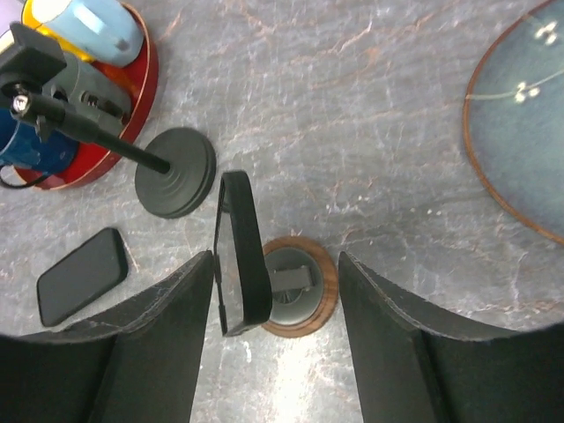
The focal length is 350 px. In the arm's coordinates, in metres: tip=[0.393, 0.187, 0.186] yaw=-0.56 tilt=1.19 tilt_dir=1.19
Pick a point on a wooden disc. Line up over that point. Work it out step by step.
Wooden disc: pixel (318, 319)
Where the gripper would land: (360, 286)
Offset right in the image ≈ -0.038 m
Offset up in the image ≈ -0.028 m
Image right, in the arm's axes = (cos(yaw), sin(yaw)) = (cos(-0.56), sin(-0.56)) = (0.847, -0.531)
Image up, in the arm's axes = (-sin(yaw), cos(yaw)) = (0.531, 0.847)
Move = offset right × image right + offset up × image up = -0.038 × (0.847, -0.531) + (-0.028) × (0.531, 0.847) = (-0.047, -0.004) m
New position = tip + move = (0.393, 0.187) + (-0.047, -0.004) = (0.346, 0.183) m
Distance to move = √((-0.047)² + (-0.004)²) = 0.047 m
Lined up already (within 0.02 m)? 0.047 ≥ 0.02, so no
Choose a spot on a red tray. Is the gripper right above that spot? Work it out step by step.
Red tray: pixel (137, 78)
Where the gripper would land: (360, 286)
Offset right in the image ≈ -0.284 m
Offset up in the image ≈ 0.294 m
Image right, in the arm's axes = (cos(yaw), sin(yaw)) = (cos(-0.56), sin(-0.56)) = (0.847, -0.531)
Image up, in the arm's axes = (-sin(yaw), cos(yaw)) = (0.531, 0.847)
Move = offset right × image right + offset up × image up = -0.284 × (0.847, -0.531) + 0.294 × (0.531, 0.847) = (-0.084, 0.400) m
New position = tip + move = (0.393, 0.187) + (-0.084, 0.400) = (0.309, 0.587) m
Distance to move = √((-0.084)² + 0.400²) = 0.409 m
Lined up (within 0.02 m)? 0.409 ≥ 0.02, so no
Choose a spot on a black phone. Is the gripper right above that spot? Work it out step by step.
Black phone: pixel (94, 268)
Where the gripper would land: (360, 286)
Offset right in the image ≈ -0.322 m
Offset up in the image ≈ 0.033 m
Image right, in the arm's axes = (cos(yaw), sin(yaw)) = (cos(-0.56), sin(-0.56)) = (0.847, -0.531)
Image up, in the arm's axes = (-sin(yaw), cos(yaw)) = (0.531, 0.847)
Move = offset right × image right + offset up × image up = -0.322 × (0.847, -0.531) + 0.033 × (0.531, 0.847) = (-0.255, 0.199) m
New position = tip + move = (0.393, 0.187) + (-0.255, 0.199) = (0.138, 0.386) m
Distance to move = √((-0.255)² + 0.199²) = 0.323 m
Lined up (within 0.02 m)? 0.323 ≥ 0.02, so no
